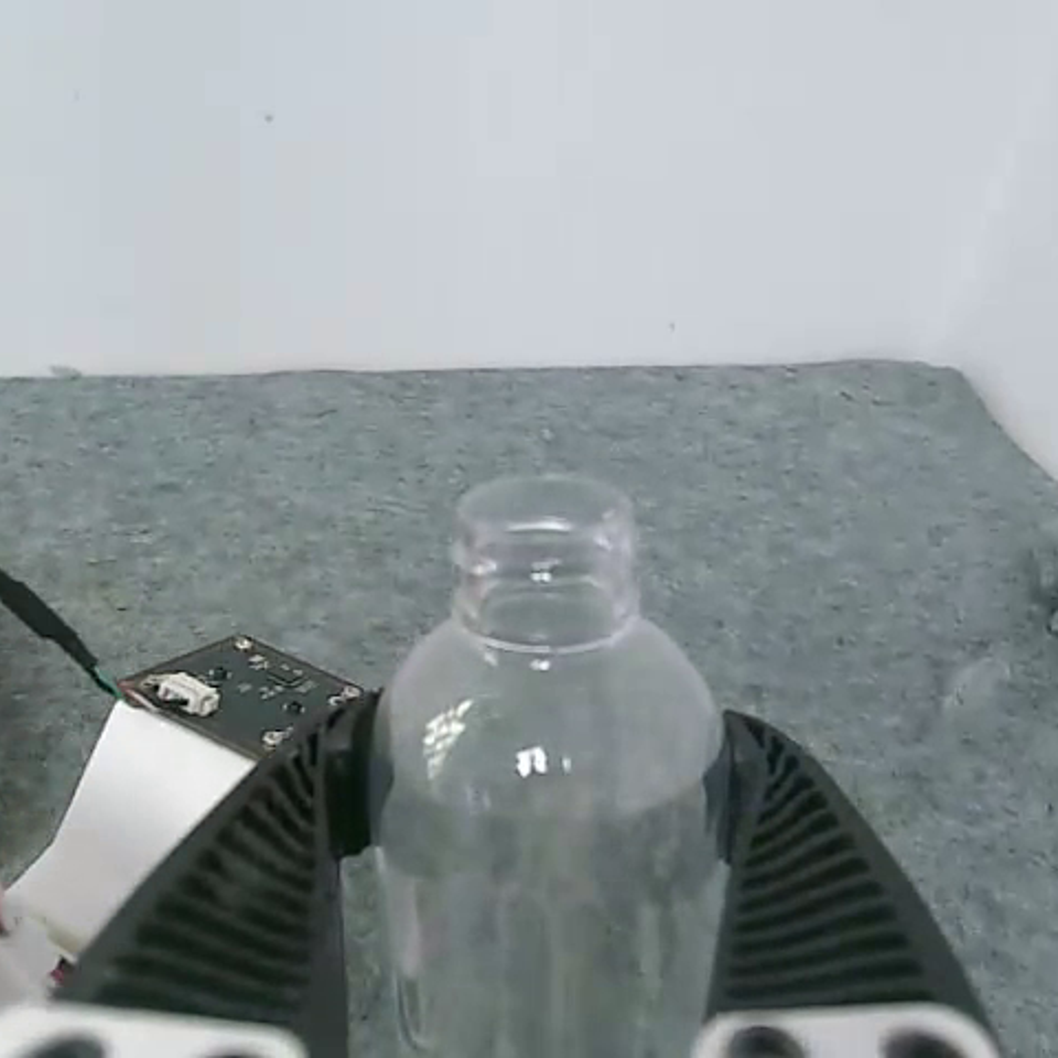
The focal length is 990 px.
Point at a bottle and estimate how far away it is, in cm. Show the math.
Location: (549, 761)
Opposite edges: (373, 767), (726, 767)
Size in the image = 726 - 373 = 353 px
Physical size ≈ 4.3 cm
Depth = focal length * physical size / size in the image = 990 * 4.3 / 353 = 12.1 cm
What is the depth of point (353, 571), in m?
0.42
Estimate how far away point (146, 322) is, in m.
0.50
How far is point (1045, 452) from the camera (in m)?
0.61
